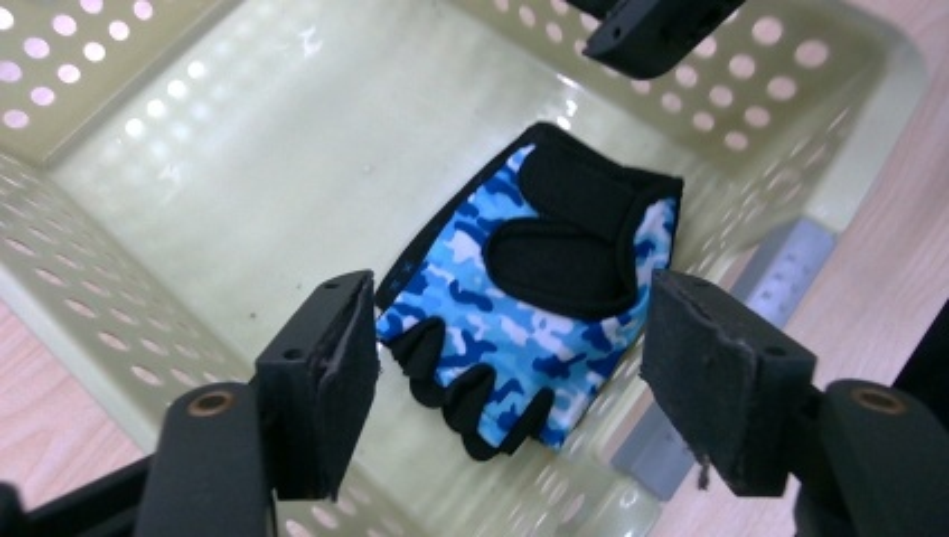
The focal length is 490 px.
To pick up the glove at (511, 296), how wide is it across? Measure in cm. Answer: approx. 8.8cm
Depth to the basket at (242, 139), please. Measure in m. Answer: approx. 0.229m
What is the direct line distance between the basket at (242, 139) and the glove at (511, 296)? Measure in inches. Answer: approx. 6.0in
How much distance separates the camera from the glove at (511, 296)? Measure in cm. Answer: approx. 17.4cm
